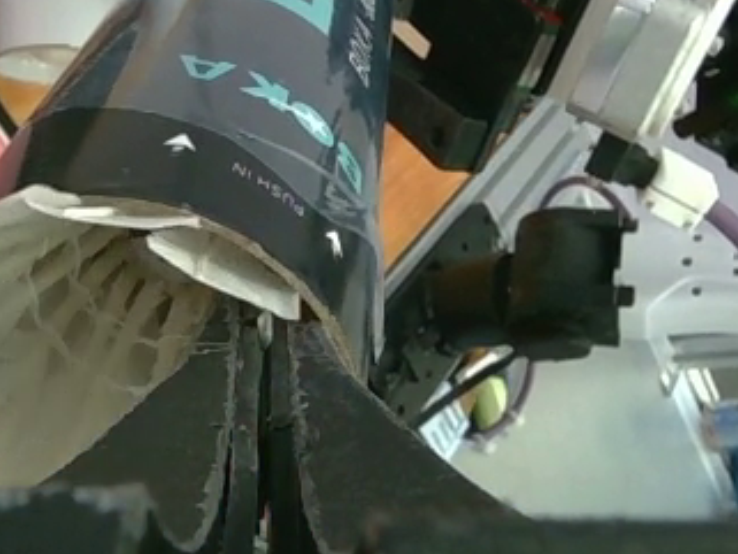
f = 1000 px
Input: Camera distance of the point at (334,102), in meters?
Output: ~0.18 meters
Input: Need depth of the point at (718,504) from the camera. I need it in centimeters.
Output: ~104 centimeters
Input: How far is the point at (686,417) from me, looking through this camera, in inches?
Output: ~40 inches
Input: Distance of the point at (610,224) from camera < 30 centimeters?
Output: no
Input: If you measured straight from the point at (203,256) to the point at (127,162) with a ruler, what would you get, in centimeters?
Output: ~2 centimeters
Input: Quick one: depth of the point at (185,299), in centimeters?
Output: ~16 centimeters
